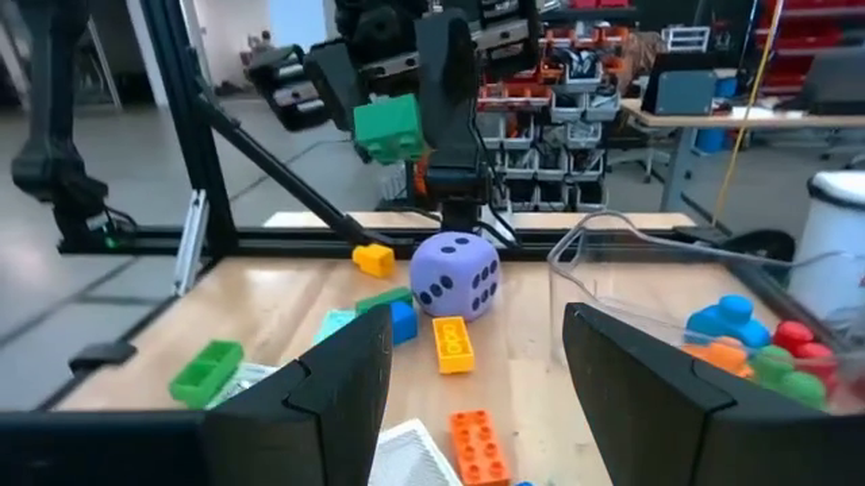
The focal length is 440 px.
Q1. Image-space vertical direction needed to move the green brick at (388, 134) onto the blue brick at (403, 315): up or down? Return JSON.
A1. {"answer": "down"}

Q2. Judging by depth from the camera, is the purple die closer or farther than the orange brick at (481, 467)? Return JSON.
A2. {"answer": "farther"}

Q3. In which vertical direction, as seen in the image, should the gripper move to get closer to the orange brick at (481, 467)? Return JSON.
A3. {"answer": "down"}

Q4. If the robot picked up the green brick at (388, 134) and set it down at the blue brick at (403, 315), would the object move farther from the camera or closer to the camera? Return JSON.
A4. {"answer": "farther"}

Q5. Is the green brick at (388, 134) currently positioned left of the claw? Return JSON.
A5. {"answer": true}

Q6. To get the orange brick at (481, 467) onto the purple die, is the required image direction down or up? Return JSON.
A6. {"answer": "up"}

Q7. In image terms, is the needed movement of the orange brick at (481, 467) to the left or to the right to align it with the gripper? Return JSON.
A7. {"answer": "left"}

